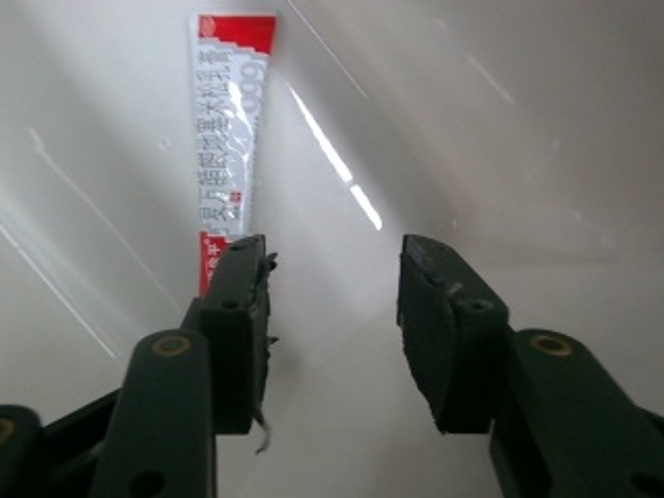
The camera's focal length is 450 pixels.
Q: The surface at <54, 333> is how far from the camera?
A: It's 7.1 inches away.
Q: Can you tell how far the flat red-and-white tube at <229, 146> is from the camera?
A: The camera is 6.8 inches from the flat red-and-white tube at <229, 146>.
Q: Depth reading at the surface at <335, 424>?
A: Looks like 7.6 inches.
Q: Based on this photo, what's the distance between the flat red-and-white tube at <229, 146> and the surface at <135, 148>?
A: Around 1.6 inches.
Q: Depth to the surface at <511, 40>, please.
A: I'd estimate 7.3 inches.
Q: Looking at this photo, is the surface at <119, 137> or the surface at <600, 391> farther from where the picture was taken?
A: The surface at <119, 137>.
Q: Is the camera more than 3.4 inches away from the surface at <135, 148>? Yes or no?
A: yes
